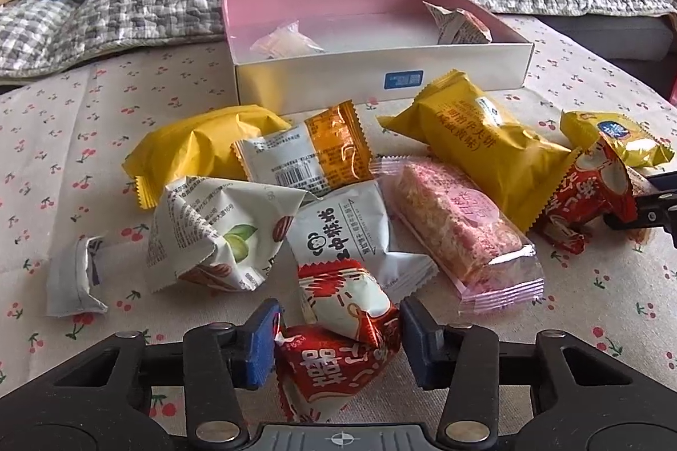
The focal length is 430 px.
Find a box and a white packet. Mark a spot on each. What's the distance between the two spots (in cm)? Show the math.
Box: pixel (376, 29), depth ≈ 43.0 cm
White packet: pixel (249, 215), depth ≈ 18.1 cm
Gap across the image ≈ 20.6 cm
Depth gap = 43.0 - 18.1 = 24.9 cm
Straight-line distance = √(gap across the image² + depth gap²) = √(20.6² + 24.9²) = 32.3 cm
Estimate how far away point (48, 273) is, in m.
0.201
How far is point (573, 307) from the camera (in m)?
0.182
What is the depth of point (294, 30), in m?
0.361
